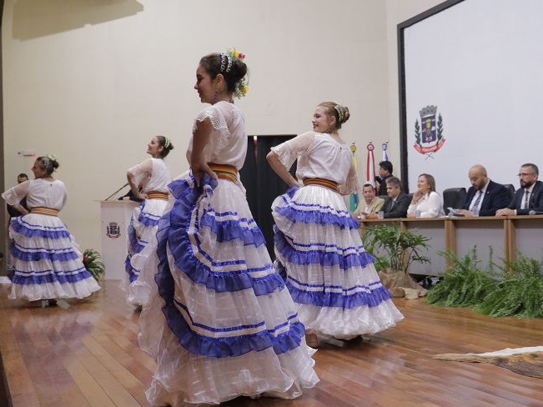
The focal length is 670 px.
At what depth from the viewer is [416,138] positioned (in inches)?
404

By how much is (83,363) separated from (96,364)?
0.08 metres

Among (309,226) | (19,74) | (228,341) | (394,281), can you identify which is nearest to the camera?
(228,341)

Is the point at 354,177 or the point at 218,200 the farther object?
the point at 354,177

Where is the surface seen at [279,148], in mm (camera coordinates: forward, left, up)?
(3852, -50, 318)

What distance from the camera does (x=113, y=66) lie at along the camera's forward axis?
10.3m

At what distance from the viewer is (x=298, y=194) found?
3.93 m

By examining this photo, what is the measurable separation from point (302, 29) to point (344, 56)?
81 centimetres

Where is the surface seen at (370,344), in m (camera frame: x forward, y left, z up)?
(4.08, -0.61, -0.86)

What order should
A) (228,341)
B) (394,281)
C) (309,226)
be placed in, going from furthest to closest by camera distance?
(394,281)
(309,226)
(228,341)

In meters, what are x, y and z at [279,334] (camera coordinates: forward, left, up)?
(2.75, -0.04, -0.54)

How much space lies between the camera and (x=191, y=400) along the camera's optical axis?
2.61m

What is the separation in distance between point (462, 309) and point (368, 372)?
8.75ft

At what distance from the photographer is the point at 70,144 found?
10.1 metres

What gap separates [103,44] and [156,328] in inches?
328

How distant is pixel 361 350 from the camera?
3.88m

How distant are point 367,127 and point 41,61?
16.6ft

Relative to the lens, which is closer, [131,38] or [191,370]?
[191,370]

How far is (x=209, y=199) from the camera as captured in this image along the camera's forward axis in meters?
2.75

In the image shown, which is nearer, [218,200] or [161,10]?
[218,200]

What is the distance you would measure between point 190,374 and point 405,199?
5.96m

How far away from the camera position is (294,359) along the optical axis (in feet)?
9.25

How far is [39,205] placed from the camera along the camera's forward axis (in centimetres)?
672
